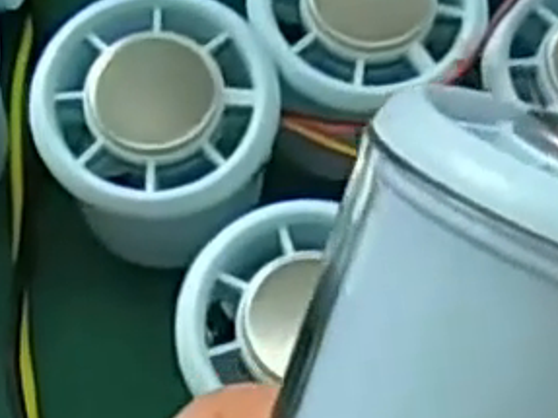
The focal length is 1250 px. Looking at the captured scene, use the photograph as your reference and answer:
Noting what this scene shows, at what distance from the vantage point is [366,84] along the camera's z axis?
0.296 m

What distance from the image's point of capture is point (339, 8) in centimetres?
29.9

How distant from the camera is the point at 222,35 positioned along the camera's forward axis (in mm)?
293

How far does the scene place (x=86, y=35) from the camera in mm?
292

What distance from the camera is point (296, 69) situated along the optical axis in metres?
0.293

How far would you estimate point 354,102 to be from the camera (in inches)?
11.58

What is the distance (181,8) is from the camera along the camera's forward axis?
0.970 feet

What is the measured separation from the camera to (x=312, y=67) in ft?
0.963
